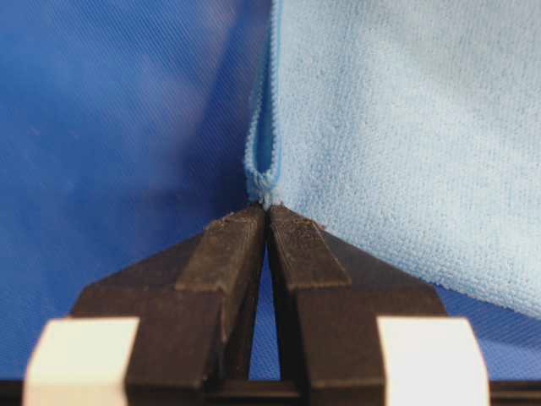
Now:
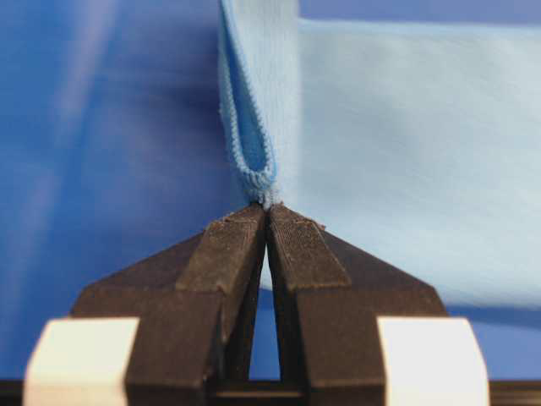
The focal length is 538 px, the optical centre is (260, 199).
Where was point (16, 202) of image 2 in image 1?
[155, 127]
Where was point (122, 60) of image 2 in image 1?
out of view
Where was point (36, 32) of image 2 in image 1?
out of view
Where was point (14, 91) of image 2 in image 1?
out of view
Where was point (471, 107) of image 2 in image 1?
out of view
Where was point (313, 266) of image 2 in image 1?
on the gripper
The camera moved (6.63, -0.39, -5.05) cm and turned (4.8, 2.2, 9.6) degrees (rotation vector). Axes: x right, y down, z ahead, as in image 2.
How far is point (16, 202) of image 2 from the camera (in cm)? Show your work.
Match in image 1: (155, 127)
Lens distortion: small
With the camera's turn undone = (155, 127) rotated by (-4.8, -2.2, -9.6) degrees = (127, 192)
Shift in x = 127 - 16 = 111 px
Pixels from centre = 127 - 260 = -133 px
Depth = (focal length · move right - pixels from centre · move ahead) / shift = (538 · 6.63 - (-133) · (-5.05)) / 111 = (3566.94 - 671.65) / 111 = 2895.29 / 111 = 26.1 cm
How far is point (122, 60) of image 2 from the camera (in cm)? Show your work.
Match in image 1: out of view, so can't triangulate
Estimated depth ≈ 28.9 cm
